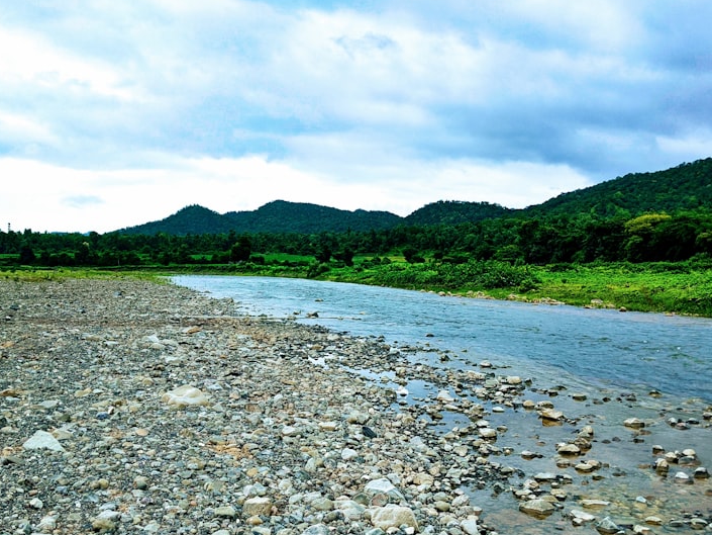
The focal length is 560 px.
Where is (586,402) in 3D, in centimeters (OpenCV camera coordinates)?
(585, 344, 1470)

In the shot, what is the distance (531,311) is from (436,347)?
62.8 feet

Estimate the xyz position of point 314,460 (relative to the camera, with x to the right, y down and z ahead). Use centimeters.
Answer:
(-67, 306, 883)

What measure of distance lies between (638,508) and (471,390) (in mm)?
7154

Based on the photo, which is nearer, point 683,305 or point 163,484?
point 163,484

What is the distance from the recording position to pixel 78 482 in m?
7.27

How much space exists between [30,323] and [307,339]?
12.1 m

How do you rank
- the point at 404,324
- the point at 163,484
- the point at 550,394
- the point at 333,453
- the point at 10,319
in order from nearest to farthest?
1. the point at 163,484
2. the point at 333,453
3. the point at 550,394
4. the point at 10,319
5. the point at 404,324

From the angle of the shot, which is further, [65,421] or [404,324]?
[404,324]

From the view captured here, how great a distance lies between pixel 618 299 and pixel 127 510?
4471 cm

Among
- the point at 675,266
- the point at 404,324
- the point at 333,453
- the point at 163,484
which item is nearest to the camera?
the point at 163,484

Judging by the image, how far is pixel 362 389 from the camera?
1467 centimetres

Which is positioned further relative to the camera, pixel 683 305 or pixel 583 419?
pixel 683 305

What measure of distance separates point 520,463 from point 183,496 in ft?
19.0

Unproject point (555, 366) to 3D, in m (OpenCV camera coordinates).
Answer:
(6.78, 3.39, 19.56)

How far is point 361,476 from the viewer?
847cm

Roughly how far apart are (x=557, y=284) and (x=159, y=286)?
4406cm

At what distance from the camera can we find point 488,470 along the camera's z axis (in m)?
9.42

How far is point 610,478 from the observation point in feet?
30.6

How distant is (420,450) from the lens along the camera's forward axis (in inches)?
398

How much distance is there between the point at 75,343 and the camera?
1827 cm

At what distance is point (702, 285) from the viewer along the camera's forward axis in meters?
41.8

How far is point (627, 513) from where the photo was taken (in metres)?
8.02
